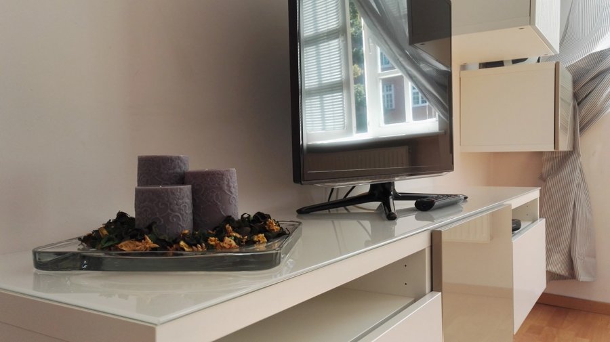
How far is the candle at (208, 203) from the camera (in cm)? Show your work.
Endpoints: (210, 169), (210, 229)
Actual span: about 8.5 cm
Span in the image = 229 - 169 = 60 px
Focal length: about 440 px
Distance = focal length * actual span / span in the image = 440 * 8.5 / 60 = 62.3 cm
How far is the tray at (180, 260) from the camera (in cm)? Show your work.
Endpoints: (34, 267), (296, 243)
Actual span: about 37.4 cm
Span in the image = sqrt((296 - 34)^2 + (267 - 243)^2) = 263 px
Distance = focal length * actual span / span in the image = 440 * 37.4 / 263 = 62.6 cm
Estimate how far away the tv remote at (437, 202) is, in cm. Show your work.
Endpoints: (415, 207), (466, 195)
Actual span: about 13.6 cm
Span in the image = sqrt((466 - 415)^2 + (207 - 195)^2) = 52 px
Distance = focal length * actual span / span in the image = 440 * 13.6 / 52 = 115.1 cm
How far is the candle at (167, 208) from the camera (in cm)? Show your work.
Endpoints: (134, 210), (192, 210)
Actual span: about 7.6 cm
Span in the image = 192 - 134 = 58 px
Distance = focal length * actual span / span in the image = 440 * 7.6 / 58 = 57.7 cm
